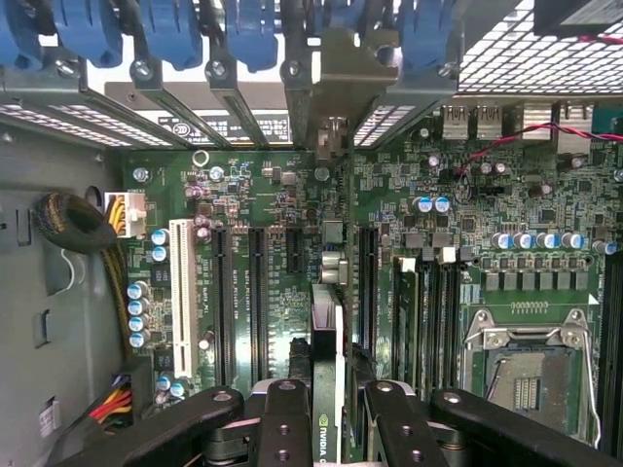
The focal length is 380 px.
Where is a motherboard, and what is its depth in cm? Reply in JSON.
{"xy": [465, 276], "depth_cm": 22.0}
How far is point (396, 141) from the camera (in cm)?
21.4
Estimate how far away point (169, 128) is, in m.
0.161
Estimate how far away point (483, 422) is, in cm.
8.9
